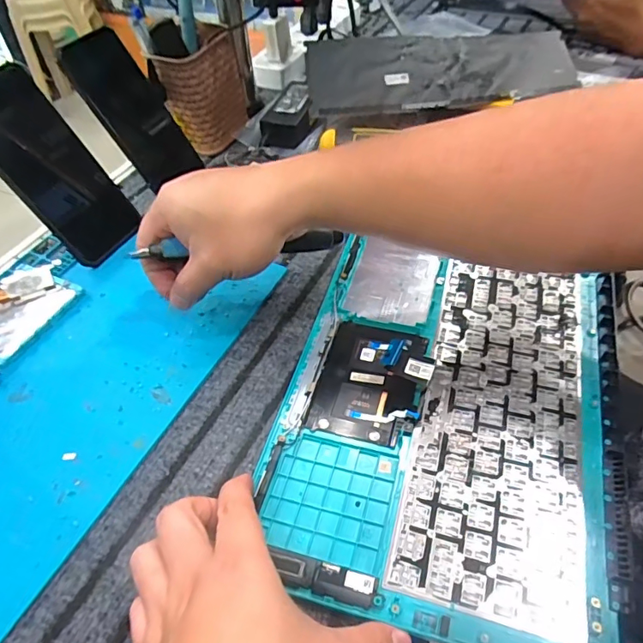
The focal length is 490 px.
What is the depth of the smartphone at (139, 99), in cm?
50.1
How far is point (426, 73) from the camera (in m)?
0.571
